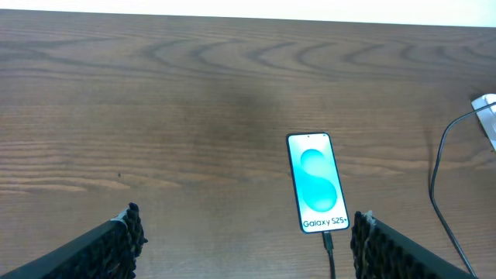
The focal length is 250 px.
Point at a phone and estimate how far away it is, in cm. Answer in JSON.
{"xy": [322, 212], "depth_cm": 37.9}
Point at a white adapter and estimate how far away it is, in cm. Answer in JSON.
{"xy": [484, 116], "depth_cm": 48.3}
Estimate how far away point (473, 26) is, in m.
0.606
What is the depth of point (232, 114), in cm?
43.6
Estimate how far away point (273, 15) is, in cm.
52.7
